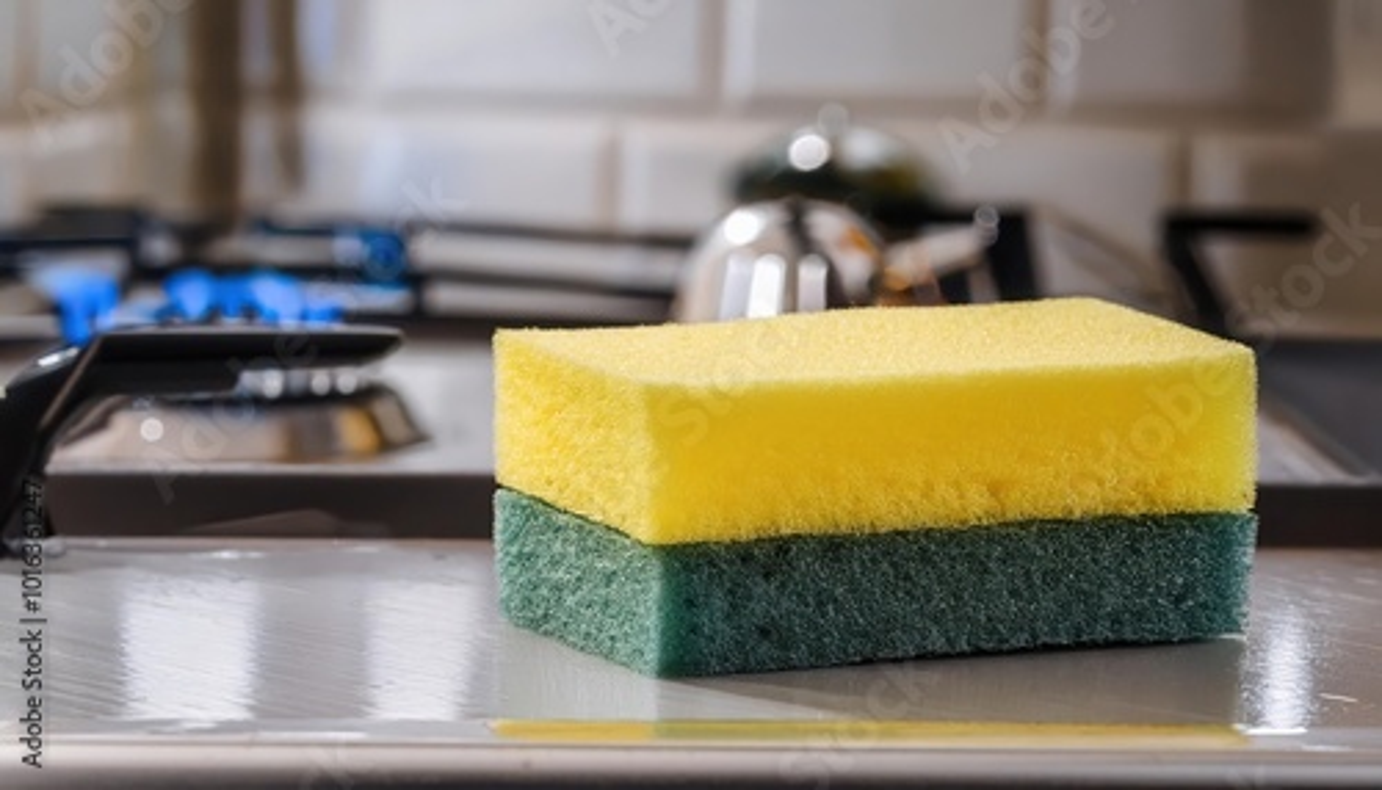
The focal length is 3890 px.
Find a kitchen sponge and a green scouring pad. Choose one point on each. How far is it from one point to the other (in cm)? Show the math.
Kitchen sponge: at (877, 421), depth ≈ 55.8 cm
Green scouring pad: at (866, 589), depth ≈ 56.6 cm
Gap across the image ≈ 2.5 cm
Depth gap = 56.6 − 55.8 = 0.8 cm
Total distance = √(gap across the image² + depth gap²) = √(2.5² + 0.8²) = 2.6 cm
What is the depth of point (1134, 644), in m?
0.583
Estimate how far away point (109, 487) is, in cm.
65.6
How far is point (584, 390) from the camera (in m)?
0.563
